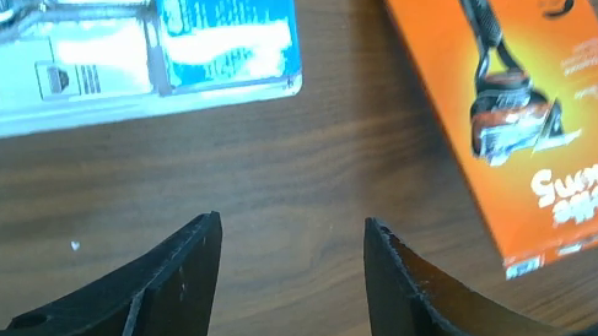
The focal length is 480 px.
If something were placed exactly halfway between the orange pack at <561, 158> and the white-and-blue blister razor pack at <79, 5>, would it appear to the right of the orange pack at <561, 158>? no
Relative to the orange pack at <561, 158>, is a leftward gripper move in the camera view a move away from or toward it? away from
